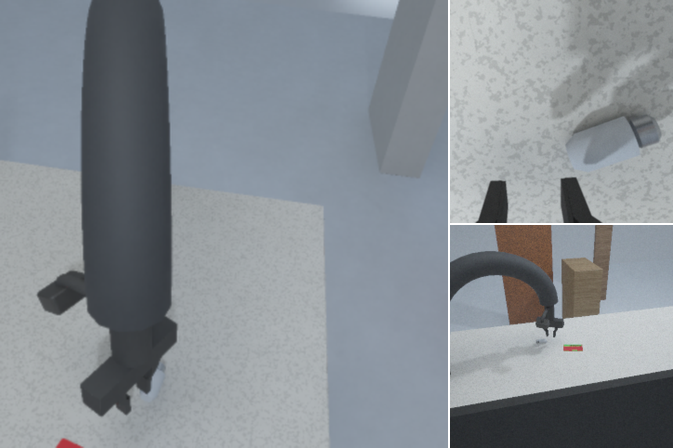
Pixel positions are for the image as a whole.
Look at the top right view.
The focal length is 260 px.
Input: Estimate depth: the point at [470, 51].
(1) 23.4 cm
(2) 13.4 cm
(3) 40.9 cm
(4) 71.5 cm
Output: 2
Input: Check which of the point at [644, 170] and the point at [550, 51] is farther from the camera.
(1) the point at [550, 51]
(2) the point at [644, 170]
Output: 2
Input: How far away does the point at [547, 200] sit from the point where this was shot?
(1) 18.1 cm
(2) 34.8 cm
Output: 1
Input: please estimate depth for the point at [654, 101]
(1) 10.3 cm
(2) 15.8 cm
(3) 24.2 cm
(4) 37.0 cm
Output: 2
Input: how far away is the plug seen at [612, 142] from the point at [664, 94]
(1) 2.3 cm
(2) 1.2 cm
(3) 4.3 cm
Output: 3
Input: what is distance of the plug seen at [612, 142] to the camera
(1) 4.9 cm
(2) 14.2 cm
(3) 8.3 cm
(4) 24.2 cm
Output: 2
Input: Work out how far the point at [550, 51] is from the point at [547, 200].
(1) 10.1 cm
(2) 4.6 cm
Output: 1
